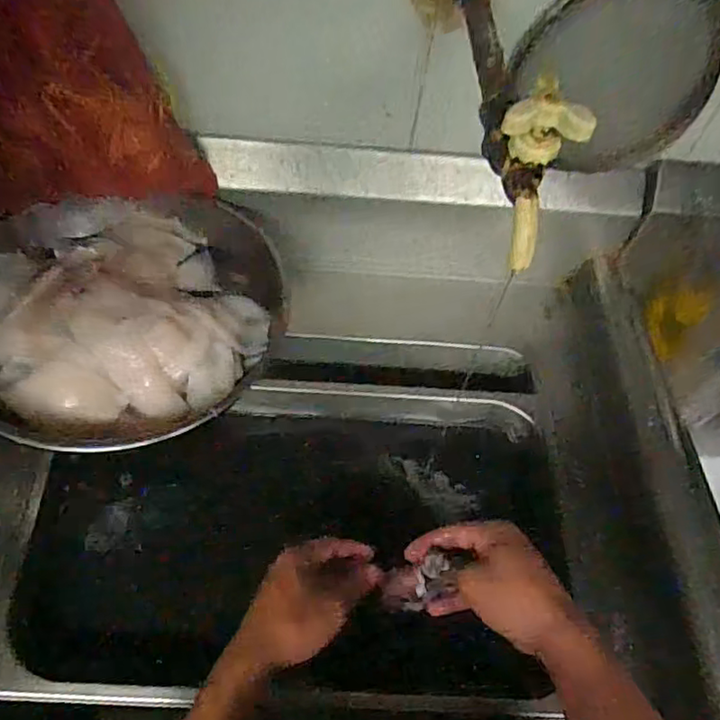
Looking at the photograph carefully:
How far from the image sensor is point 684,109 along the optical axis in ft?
2.162

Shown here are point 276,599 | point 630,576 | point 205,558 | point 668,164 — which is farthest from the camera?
point 668,164

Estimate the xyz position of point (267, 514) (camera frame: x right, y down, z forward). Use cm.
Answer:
(-10.1, 16.9, 65.8)

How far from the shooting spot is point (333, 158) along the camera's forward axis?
0.675 m

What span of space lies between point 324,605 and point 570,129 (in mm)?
357

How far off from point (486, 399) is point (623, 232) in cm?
24.5

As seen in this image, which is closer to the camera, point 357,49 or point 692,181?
point 357,49

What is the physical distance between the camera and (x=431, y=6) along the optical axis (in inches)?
23.90

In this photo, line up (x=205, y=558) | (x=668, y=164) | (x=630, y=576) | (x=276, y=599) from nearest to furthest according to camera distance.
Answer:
(x=276, y=599)
(x=630, y=576)
(x=205, y=558)
(x=668, y=164)

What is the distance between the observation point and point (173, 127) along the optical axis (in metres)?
0.638

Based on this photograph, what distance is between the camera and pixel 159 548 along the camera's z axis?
605 millimetres

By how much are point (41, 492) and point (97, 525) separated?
0.203 feet

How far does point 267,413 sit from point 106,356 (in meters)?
0.194

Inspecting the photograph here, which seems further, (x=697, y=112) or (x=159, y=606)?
(x=697, y=112)

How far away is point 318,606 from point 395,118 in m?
0.483

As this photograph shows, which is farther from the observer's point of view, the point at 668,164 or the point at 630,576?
the point at 668,164

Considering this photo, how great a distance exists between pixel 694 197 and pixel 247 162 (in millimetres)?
486

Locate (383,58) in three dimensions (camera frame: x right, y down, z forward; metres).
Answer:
(0.020, -0.289, 0.642)

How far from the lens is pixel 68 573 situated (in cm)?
54.3

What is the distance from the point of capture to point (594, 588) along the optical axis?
0.577 meters

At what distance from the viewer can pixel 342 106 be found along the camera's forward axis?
667 millimetres

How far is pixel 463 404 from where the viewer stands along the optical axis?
2.273 ft

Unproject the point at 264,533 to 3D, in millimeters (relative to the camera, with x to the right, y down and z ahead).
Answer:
(-104, 189, 652)
